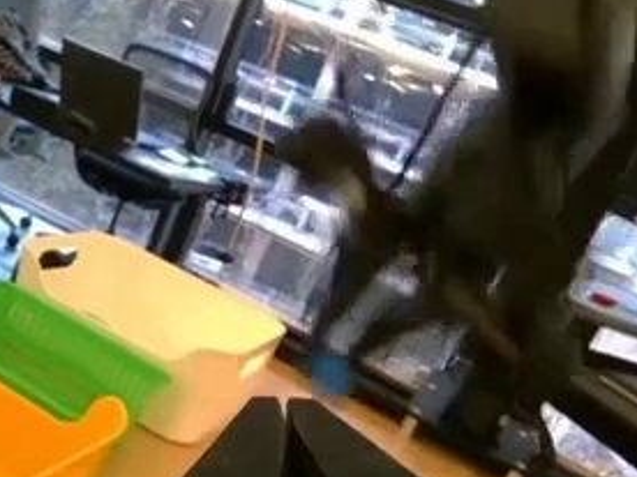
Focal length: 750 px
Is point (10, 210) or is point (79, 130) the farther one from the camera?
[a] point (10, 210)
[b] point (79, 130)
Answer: a
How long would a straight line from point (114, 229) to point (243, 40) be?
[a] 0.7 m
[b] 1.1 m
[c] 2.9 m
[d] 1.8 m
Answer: b
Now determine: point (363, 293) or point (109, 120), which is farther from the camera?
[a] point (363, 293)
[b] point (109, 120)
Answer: b
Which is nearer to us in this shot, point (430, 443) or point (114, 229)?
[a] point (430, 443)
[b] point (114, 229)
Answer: a
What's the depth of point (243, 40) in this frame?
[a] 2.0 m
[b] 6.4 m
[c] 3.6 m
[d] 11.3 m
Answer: c
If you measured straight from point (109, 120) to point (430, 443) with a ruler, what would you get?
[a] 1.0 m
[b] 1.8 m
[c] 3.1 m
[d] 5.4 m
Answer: b
